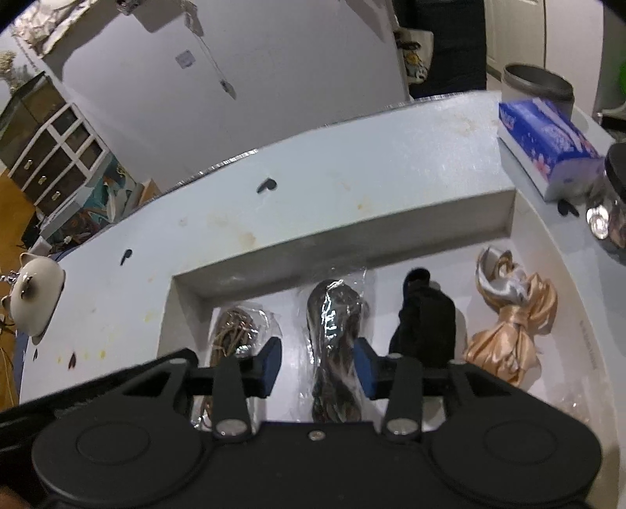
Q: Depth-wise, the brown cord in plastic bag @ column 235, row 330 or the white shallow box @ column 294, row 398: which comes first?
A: white shallow box
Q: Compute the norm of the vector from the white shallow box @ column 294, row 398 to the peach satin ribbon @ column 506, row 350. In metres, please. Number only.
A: 0.158
